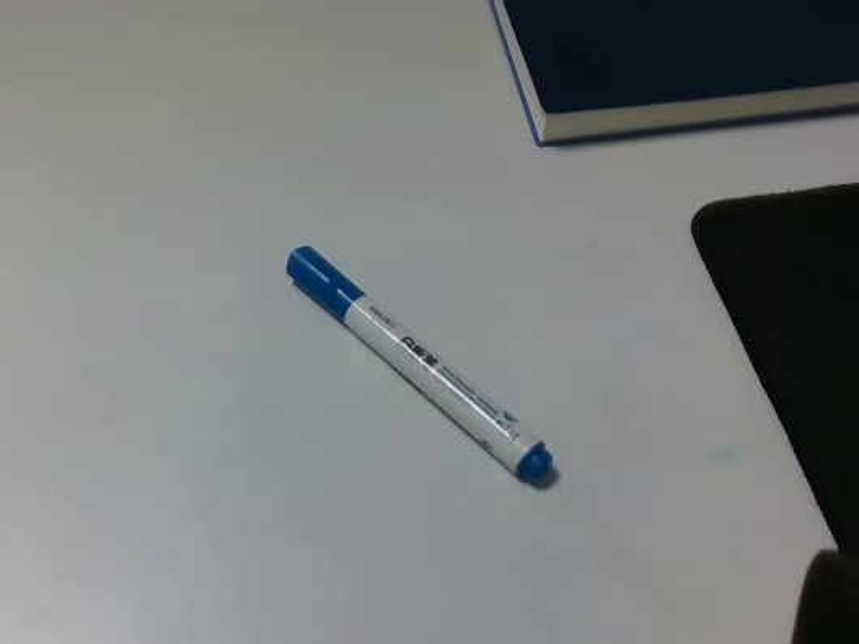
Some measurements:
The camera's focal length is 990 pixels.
Would cropping away the left half of this picture keep the notebook in view?
(1) no (2) yes
Answer:
2
If the gripper shifted slightly left, as seen from its camera, would its distance to the notebook become smaller or larger?
(1) smaller (2) larger
Answer:
2
